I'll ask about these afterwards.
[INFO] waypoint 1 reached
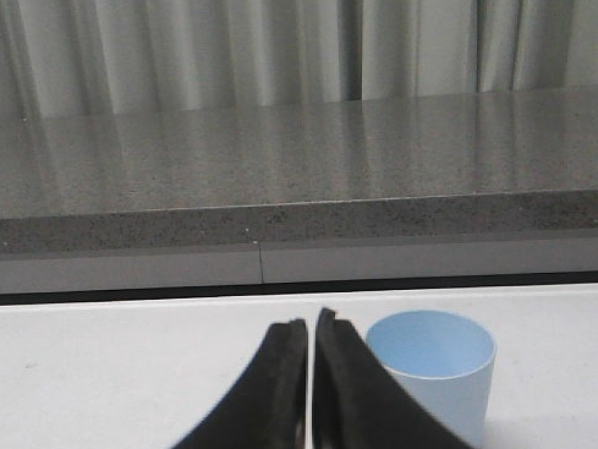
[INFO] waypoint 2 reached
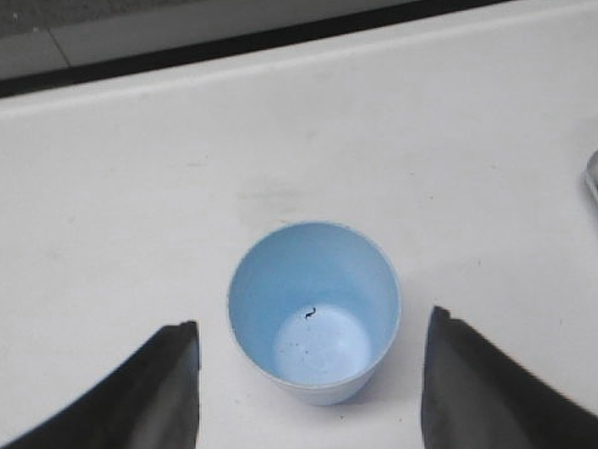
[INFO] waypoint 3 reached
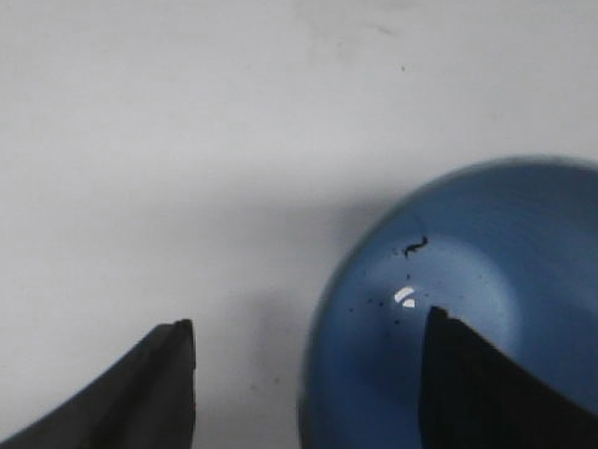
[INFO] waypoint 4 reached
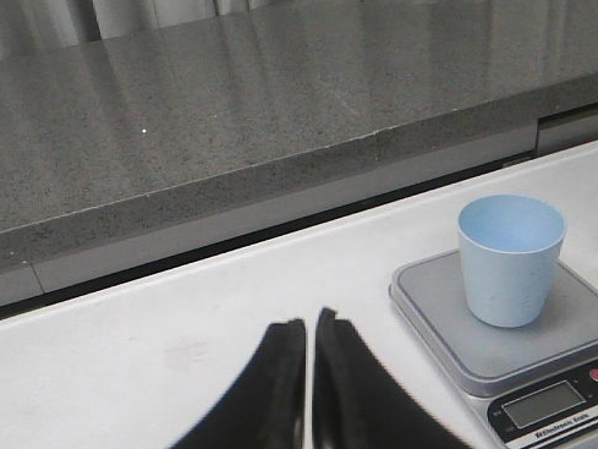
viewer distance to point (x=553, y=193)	67 cm.
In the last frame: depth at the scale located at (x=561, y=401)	42 cm.
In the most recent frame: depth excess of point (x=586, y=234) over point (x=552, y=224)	17 cm.
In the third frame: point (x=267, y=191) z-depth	17 cm.
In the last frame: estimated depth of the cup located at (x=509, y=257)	41 cm.
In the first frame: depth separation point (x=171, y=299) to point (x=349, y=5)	52 cm.
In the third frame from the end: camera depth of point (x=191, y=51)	44 cm.
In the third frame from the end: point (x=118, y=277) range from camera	36 cm.
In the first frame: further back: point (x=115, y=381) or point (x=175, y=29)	Point (x=175, y=29).
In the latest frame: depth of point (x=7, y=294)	60 cm.
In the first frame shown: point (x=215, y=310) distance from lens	58 cm.
